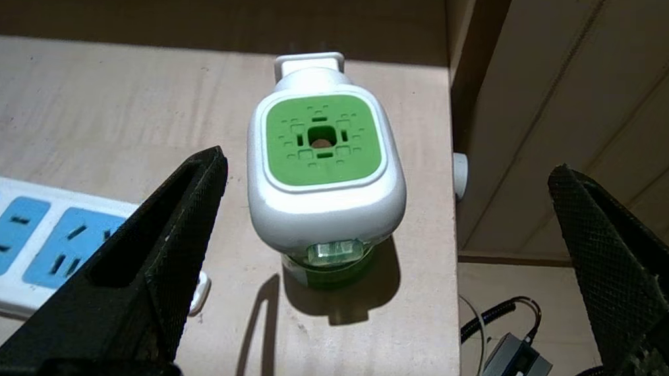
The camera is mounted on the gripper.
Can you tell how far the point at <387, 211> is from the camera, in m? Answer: 0.129 m, roughly.
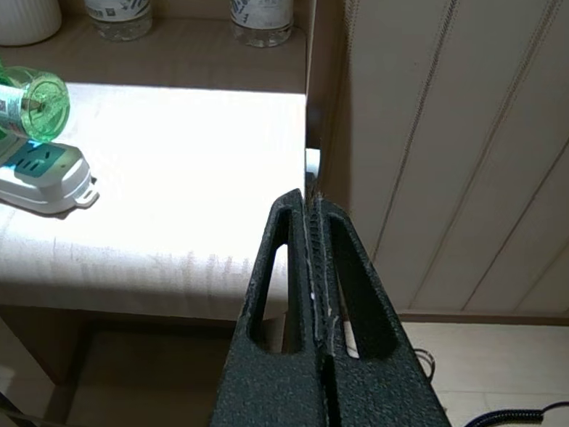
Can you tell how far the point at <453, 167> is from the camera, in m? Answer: 0.648 m, roughly.
